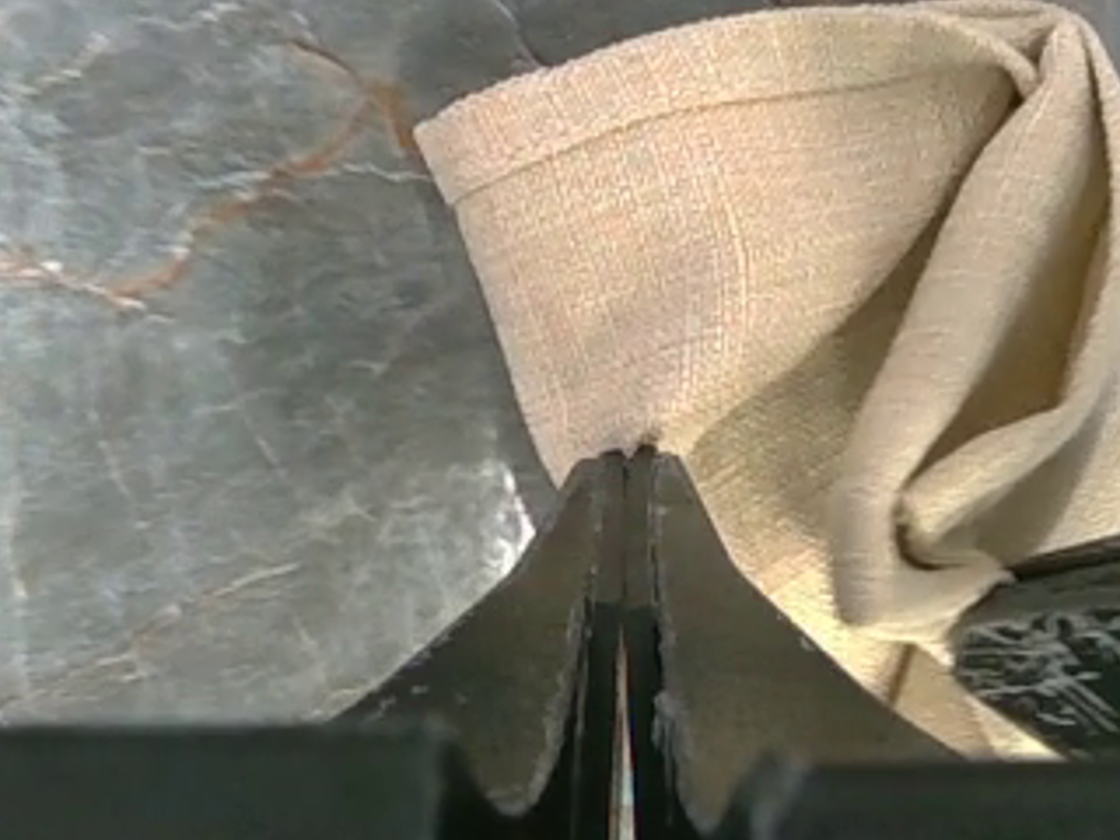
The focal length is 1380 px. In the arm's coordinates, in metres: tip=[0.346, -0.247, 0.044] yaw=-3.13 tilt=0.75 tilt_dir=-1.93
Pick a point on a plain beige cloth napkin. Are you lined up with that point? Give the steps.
Plain beige cloth napkin: at (827, 253)
Going straight down, the gripper lands at: (602, 468)
Gap right in the image ≈ 0.026 m
Gap up in the image ≈ 0.024 m
Image right, in the arm's axes = (cos(yaw), sin(yaw)) = (cos(-3.13), sin(-3.13)) = (-1.000, -0.012)
Image up, in the arm's axes = (-sin(yaw), cos(yaw)) = (0.012, -1.000)
Move = gap right × image right + gap up × image up = 0.026 × (-1.000, -0.012) + 0.024 × (0.012, -1.000) = (-0.026, -0.024) m
Goal = tip + move = (0.346, -0.247) + (-0.026, -0.024) = (0.320, -0.271) m
Length of the move = √((-0.026)² + (-0.024)²) = 0.035 m
Lined up (within 0.02 m)? 0.035 ≥ 0.02, so no
